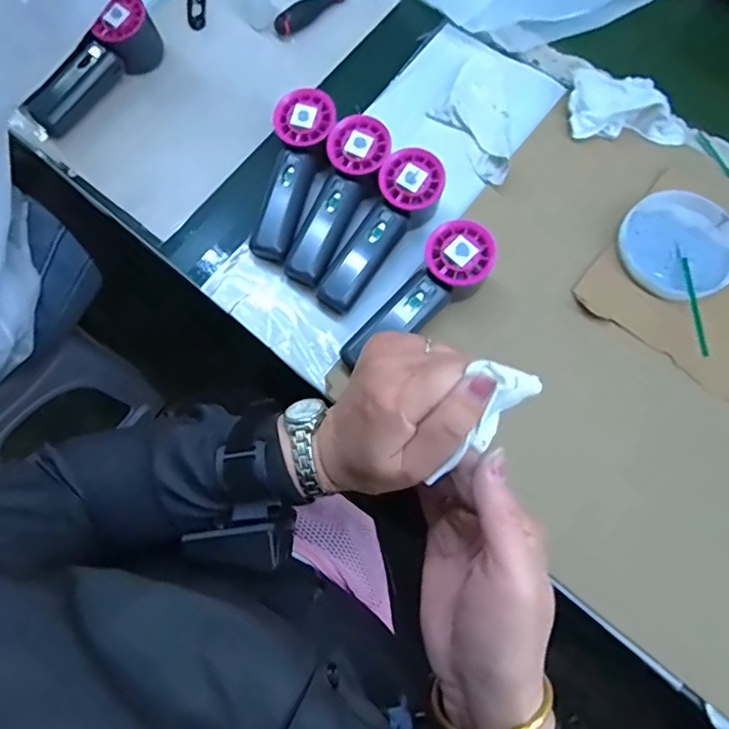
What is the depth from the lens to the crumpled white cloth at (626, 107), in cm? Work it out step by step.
Edges: (568, 115), (685, 123)
Real span across the view ≈ 11.4 cm
Span in the image = sqrt((685 - 568)^2 + (123 - 115)^2) = 117 px
Focal length ≈ 530 px
Depth = focal length * real span / span in the image = 530 * 11.4 / 117 = 51.6 cm
